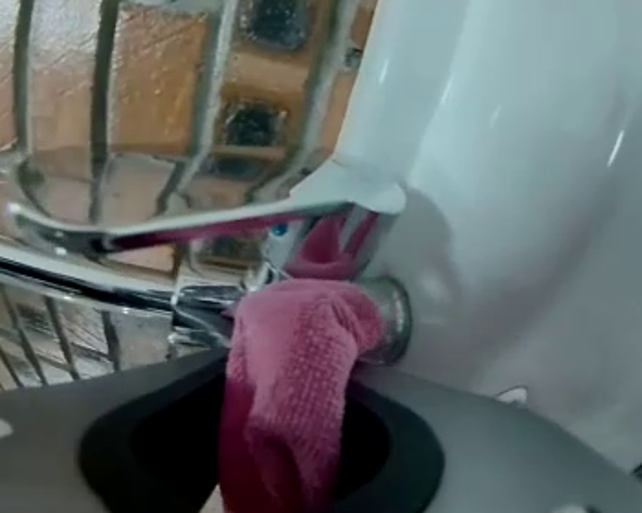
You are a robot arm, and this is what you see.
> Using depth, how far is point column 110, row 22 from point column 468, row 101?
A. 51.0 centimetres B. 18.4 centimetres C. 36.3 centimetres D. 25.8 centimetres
B
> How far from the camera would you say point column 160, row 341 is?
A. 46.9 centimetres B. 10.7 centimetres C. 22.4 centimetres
C
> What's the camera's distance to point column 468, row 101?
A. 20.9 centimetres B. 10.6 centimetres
B
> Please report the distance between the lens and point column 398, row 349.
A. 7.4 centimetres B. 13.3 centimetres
B
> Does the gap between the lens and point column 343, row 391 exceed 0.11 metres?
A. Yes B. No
B
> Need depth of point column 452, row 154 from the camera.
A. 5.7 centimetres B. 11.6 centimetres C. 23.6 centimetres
B
